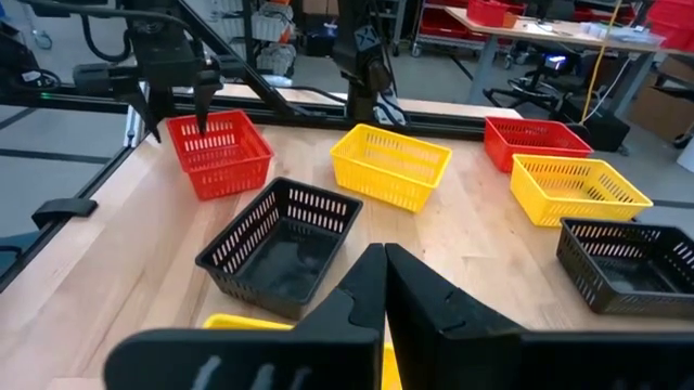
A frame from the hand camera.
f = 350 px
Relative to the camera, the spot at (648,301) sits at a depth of 13.2 in.
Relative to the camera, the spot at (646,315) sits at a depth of 14.3 in.
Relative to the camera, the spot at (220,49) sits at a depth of 22.0 in.
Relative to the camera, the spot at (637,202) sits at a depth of 18.1 in.
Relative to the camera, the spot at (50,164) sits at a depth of 72.1 in.
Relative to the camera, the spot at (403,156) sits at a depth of 21.4 in.
